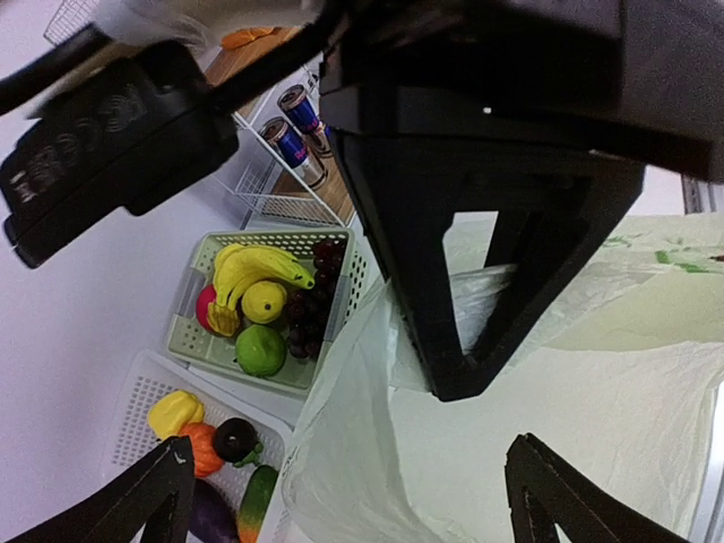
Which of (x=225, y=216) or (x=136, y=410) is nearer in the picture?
(x=136, y=410)

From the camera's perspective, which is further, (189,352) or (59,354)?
(189,352)

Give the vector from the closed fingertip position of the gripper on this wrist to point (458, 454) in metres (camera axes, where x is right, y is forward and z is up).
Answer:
(0.118, 0.287, -0.156)

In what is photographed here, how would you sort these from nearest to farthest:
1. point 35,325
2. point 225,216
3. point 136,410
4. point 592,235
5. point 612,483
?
point 592,235 → point 612,483 → point 35,325 → point 136,410 → point 225,216

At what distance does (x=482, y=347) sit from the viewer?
9.8 cm

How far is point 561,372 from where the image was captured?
36.7cm

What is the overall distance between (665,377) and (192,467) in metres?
0.442

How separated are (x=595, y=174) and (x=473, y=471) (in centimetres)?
39.5

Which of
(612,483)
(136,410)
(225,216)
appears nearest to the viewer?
(612,483)

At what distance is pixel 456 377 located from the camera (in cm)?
9.7

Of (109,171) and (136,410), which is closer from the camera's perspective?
(109,171)

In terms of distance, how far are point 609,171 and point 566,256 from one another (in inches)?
0.95

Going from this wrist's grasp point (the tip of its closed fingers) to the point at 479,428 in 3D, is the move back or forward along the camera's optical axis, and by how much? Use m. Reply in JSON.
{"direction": "forward", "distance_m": 0.290}

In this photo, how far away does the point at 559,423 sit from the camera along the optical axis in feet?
1.130

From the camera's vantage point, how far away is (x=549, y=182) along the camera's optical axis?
0.068 m

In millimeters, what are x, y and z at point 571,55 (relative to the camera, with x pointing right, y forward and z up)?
(24, 33, 23)

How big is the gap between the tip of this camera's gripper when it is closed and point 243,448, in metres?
0.426

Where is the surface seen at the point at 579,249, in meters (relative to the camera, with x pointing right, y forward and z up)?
(0.052, 0.077, 0.004)

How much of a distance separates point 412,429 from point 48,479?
56.9cm

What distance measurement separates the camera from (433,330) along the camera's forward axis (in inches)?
3.30

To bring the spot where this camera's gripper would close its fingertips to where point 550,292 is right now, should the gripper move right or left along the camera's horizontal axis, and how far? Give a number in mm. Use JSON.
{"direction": "right", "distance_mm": 49}

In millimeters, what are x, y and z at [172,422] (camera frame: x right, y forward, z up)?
(-268, 502, -235)

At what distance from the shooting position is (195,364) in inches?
24.15

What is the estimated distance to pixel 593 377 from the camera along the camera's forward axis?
347mm

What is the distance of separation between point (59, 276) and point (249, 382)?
0.327 meters

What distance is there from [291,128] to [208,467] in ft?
1.667

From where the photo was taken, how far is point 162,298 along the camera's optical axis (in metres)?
0.601
